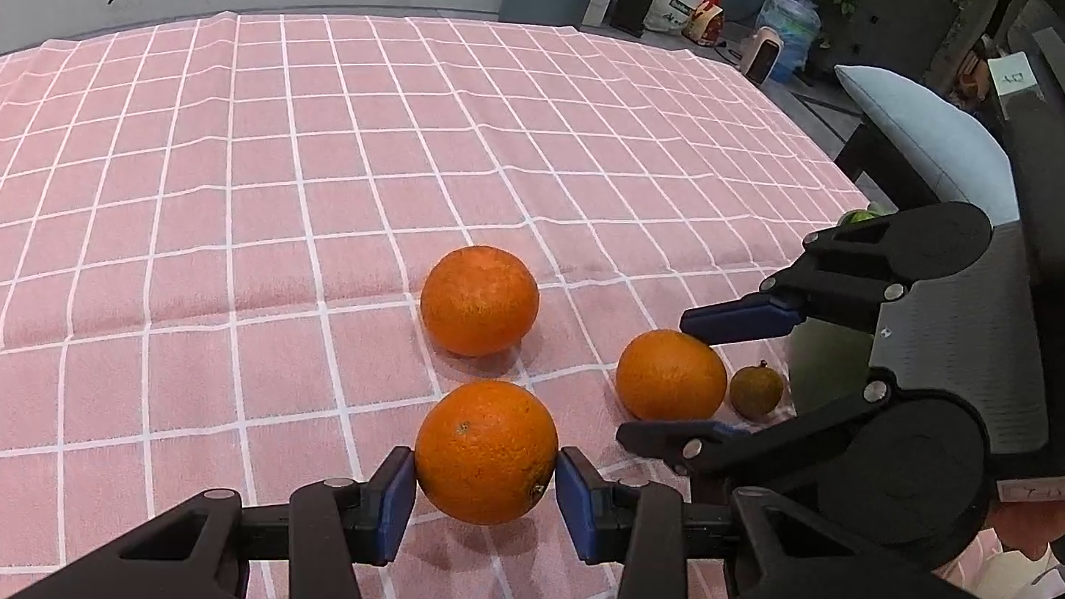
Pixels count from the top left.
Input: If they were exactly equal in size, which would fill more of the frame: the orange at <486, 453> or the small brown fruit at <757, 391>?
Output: the orange
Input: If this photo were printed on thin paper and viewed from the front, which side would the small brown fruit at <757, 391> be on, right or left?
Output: right
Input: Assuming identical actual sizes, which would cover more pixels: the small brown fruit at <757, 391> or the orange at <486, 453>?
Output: the orange
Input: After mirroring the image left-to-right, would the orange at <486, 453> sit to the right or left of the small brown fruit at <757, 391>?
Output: right
